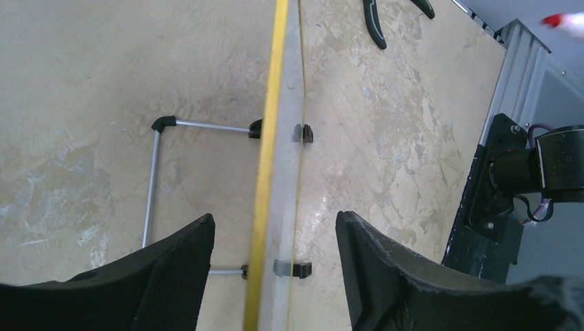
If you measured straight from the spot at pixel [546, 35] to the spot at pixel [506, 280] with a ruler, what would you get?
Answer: Approximately 0.442 m.
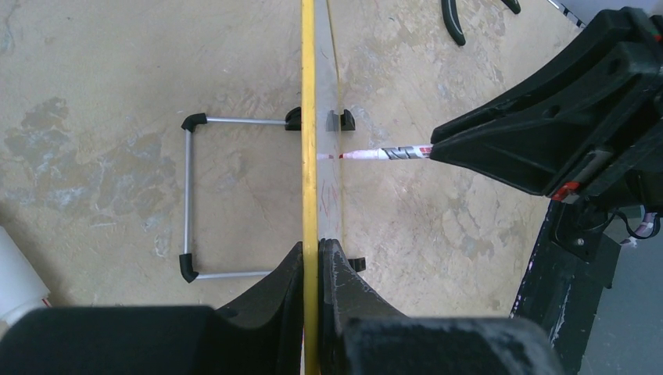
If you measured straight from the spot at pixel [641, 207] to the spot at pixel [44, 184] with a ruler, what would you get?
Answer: Approximately 0.689 m.
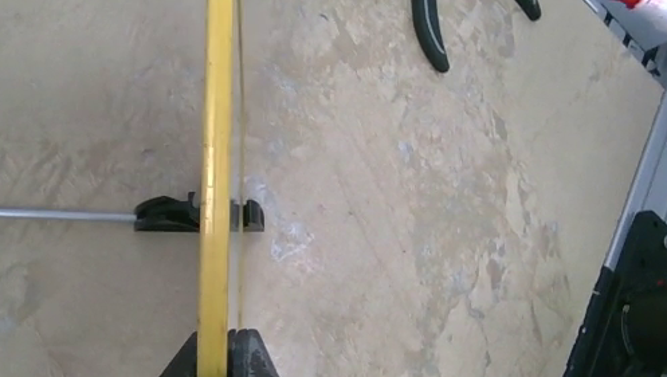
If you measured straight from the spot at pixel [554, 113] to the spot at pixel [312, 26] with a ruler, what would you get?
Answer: Approximately 0.227 m.
